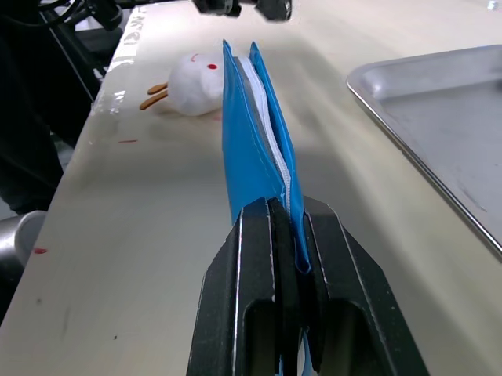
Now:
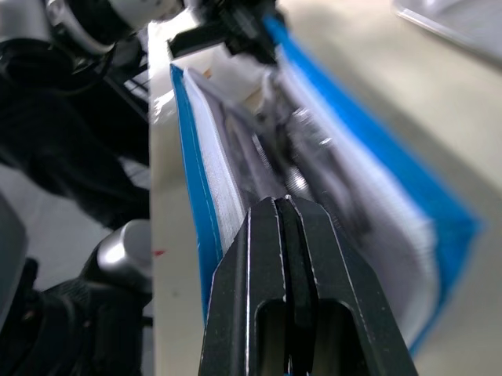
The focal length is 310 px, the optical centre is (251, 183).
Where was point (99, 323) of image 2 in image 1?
out of view
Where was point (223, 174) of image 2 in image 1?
moved
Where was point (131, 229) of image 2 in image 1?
[32, 219]
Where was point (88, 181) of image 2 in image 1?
[10, 155]
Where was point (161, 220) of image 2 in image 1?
[58, 216]
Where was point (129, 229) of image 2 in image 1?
[30, 219]
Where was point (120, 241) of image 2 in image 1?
[15, 229]
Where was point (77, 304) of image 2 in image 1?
out of view
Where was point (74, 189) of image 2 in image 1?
out of view
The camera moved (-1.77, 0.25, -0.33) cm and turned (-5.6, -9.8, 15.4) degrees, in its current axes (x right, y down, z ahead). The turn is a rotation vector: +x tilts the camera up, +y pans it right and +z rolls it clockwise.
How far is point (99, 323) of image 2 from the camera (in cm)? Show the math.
Match in image 1: out of view, so can't triangulate
Depth ≈ 28.2 cm
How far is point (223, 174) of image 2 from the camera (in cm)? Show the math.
Match in image 1: it moved, so can't triangulate
Depth ≈ 11.9 cm
